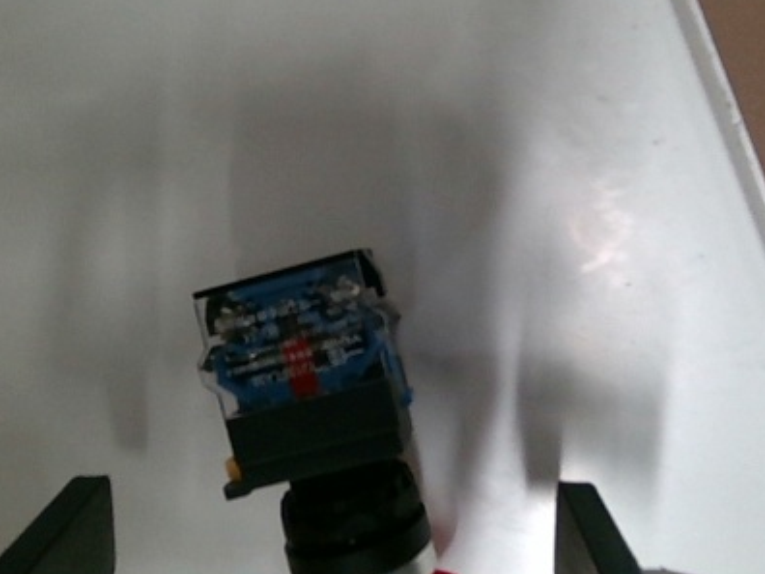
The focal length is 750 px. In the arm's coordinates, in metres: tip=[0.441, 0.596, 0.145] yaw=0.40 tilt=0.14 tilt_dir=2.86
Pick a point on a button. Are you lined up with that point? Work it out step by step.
Button: pixel (321, 478)
Spot straight below the gripper: (343, 499)
Offset right in the picture ≈ -0.001 m
Offset up in the picture ≈ 0.012 m
Picture right, in the arm's axes = (cos(yaw), sin(yaw)) = (cos(0.40), sin(0.40)) = (0.921, 0.389)
Picture up, in the arm's axes = (-sin(yaw), cos(yaw)) = (-0.389, 0.921)
Move = offset right · picture right + offset up · picture up = -0.001 · (0.921, 0.389) + 0.012 · (-0.389, 0.921) = (-0.006, 0.011) m
New position = tip + move = (0.441, 0.596) + (-0.006, 0.011) = (0.435, 0.607) m
Length of the move = √((-0.006)² + 0.011²) = 0.013 m
Lined up (within 0.02 m)? 0.013 < 0.02, so yes
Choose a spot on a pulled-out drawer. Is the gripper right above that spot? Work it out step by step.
Pulled-out drawer: pixel (62, 87)
Spot straight below the gripper: (343, 499)
Offset right in the picture ≈ -0.066 m
Offset up in the picture ≈ 0.093 m
Picture right, in the arm's axes = (cos(yaw), sin(yaw)) = (cos(0.40), sin(0.40)) = (0.921, 0.389)
Picture up, in the arm's axes = (-sin(yaw), cos(yaw)) = (-0.389, 0.921)
Move = offset right · picture right + offset up · picture up = -0.066 · (0.921, 0.389) + 0.093 · (-0.389, 0.921) = (-0.097, 0.060) m
New position = tip + move = (0.441, 0.596) + (-0.097, 0.060) = (0.344, 0.656) m
Length of the move = √((-0.097)² + 0.060²) = 0.114 m
Lined up (within 0.02 m)? 0.114 ≥ 0.02, so no
